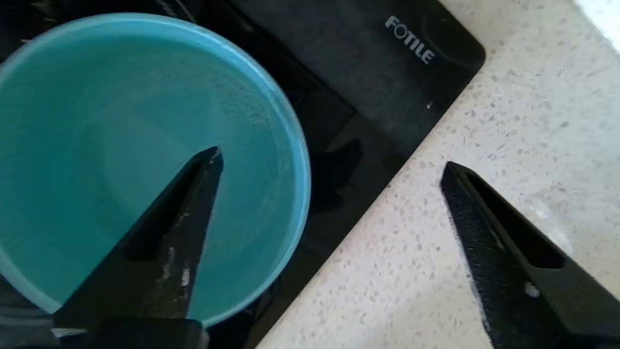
(1) What is the depth value of the surface at [509, 93] in cm?
Solution: It's roughly 20.2 cm from the lens.
(2) depth of the surface at [358, 46]
Measure in cm.
Solution: The depth is 18.1 cm.
(3) Pick the nearer of the surface at [353, 170] and the teal bowl at pixel [117, 162].
Solution: Looks like the teal bowl at pixel [117, 162].
(4) I want to know how far the black cooktop at pixel [362, 61] is from the camera. Measure in cm.
Solution: Roughly 18.3 cm from the viewpoint.
(5) What distance is the surface at [110, 108] from the camera at in cm?
Solution: Around 15.5 cm.
(6) Looking at this photo, is the surface at [385, 47] or the surface at [618, 248] farther from where the picture was taken?
Solution: Looks like the surface at [618, 248].
(7) Find the distance between the surface at [430, 163] and the camera. Measure in cm.
Solution: Close to 20.1 cm.
